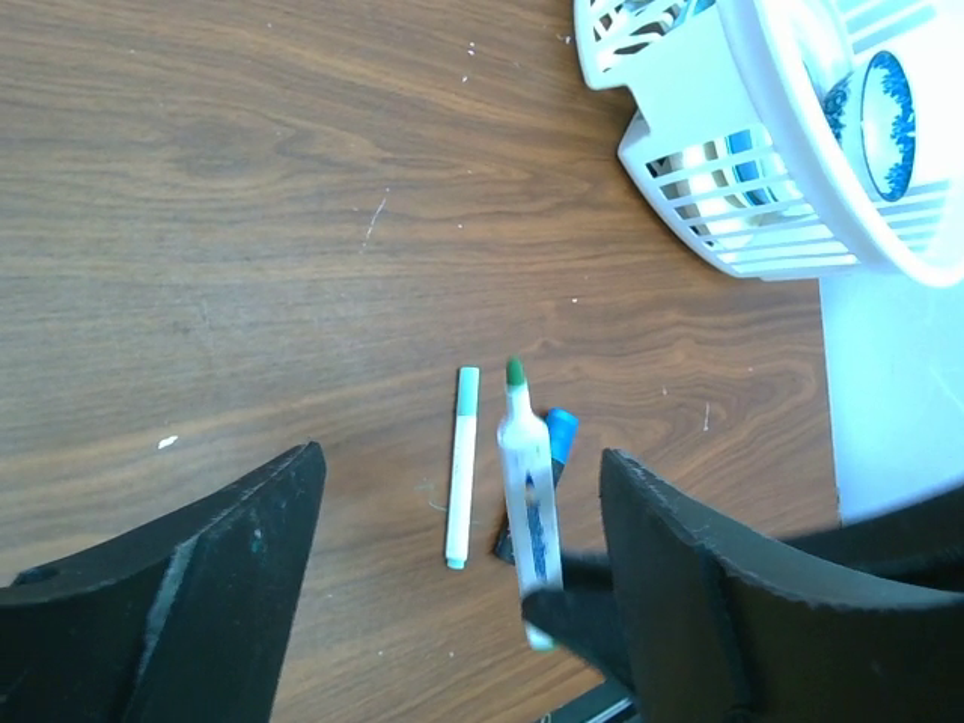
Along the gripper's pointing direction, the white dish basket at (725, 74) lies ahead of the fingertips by 11.0 inches.
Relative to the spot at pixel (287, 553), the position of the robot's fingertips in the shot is higher.
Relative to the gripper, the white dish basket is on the right.
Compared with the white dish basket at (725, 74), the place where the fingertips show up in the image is lower.
